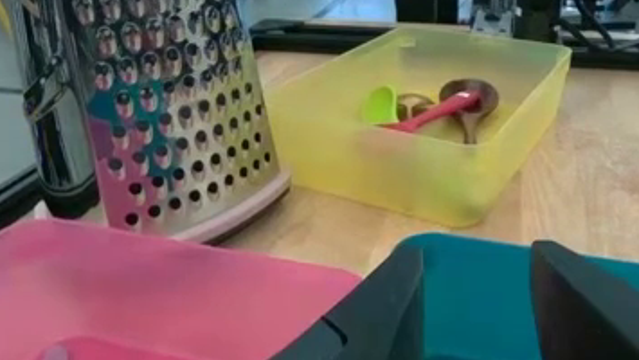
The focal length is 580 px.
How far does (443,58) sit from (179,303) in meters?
0.411

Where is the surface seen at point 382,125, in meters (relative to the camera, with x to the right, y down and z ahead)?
(0.058, -0.050, 0.524)

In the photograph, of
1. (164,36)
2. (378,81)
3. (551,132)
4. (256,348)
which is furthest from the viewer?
(378,81)

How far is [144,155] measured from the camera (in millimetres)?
355

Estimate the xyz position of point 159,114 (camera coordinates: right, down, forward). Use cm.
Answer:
(-8.9, -3.8, 35.0)

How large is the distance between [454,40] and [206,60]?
1.064ft

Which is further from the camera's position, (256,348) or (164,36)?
(164,36)

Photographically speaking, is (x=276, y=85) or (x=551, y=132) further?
(x=276, y=85)

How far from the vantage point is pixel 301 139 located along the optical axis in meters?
0.436

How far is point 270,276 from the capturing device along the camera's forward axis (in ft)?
0.892

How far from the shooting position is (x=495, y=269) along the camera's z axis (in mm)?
264

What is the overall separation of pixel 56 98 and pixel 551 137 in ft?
1.281

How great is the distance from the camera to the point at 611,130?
0.512m

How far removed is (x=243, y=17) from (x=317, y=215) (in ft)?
0.470

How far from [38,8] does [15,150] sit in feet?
7.884

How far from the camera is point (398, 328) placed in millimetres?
73

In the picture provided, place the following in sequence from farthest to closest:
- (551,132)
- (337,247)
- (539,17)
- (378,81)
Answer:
1. (539,17)
2. (378,81)
3. (551,132)
4. (337,247)

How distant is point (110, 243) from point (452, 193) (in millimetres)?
206

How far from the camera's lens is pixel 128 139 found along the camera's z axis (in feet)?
1.139

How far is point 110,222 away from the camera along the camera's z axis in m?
0.359

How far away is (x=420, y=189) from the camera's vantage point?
397mm

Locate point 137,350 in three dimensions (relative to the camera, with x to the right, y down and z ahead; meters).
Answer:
(-0.091, 0.087, 0.319)

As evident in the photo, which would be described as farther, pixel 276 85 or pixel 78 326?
pixel 276 85
